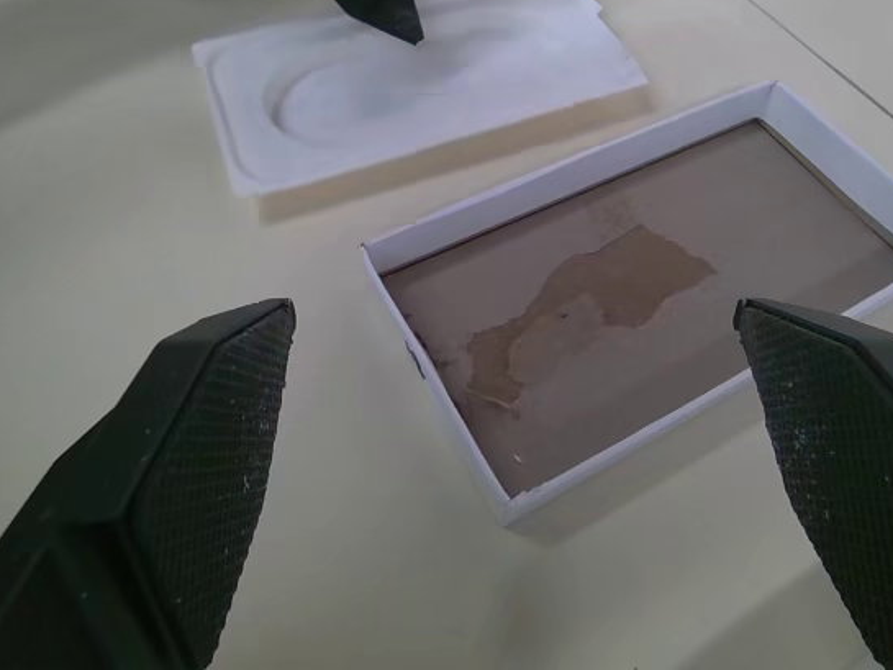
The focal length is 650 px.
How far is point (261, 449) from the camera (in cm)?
8.6
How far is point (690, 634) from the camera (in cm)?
16.0
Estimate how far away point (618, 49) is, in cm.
29.3
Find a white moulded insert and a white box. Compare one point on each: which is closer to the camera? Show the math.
White moulded insert: at (420, 72), depth ≈ 28.1 cm
White box: at (648, 312), depth ≈ 21.7 cm
Comparison: 21.7 < 28.1
Closer to the camera: white box
